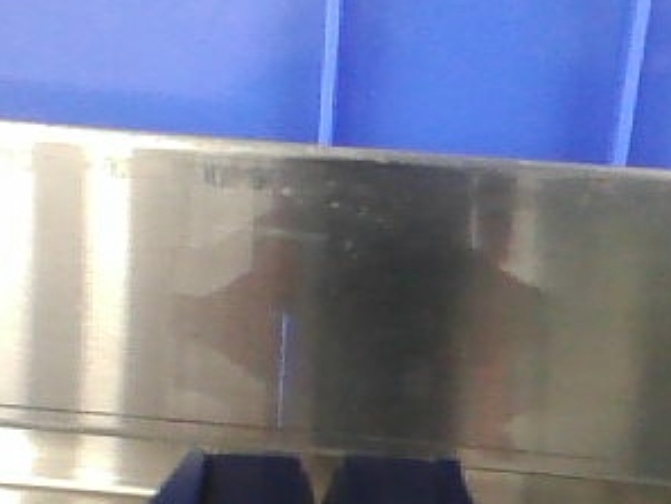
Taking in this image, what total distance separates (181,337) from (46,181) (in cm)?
3.9

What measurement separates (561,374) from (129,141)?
0.095 meters

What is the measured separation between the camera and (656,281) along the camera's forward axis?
0.216m

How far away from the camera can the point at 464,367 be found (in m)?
0.218

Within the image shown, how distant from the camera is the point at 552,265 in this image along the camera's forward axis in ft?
0.702

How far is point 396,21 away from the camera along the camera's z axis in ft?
0.744

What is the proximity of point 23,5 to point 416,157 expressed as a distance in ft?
0.279

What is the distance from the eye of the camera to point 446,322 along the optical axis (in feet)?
0.705

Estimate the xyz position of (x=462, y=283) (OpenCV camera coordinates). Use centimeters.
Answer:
(2.4, 0.6, 21.3)

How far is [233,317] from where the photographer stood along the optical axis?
213mm

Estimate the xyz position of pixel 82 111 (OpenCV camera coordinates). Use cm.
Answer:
(-5.3, -2.9, 23.2)

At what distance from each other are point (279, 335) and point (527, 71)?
0.073 m

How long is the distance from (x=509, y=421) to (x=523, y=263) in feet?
0.107

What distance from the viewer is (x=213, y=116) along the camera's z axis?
0.229m

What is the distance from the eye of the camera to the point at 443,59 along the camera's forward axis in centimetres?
22.6

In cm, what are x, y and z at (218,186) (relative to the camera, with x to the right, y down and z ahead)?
(-2.2, -1.2, 20.7)

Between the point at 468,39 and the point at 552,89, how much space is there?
1.9 centimetres

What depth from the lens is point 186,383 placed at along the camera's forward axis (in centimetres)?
21.8
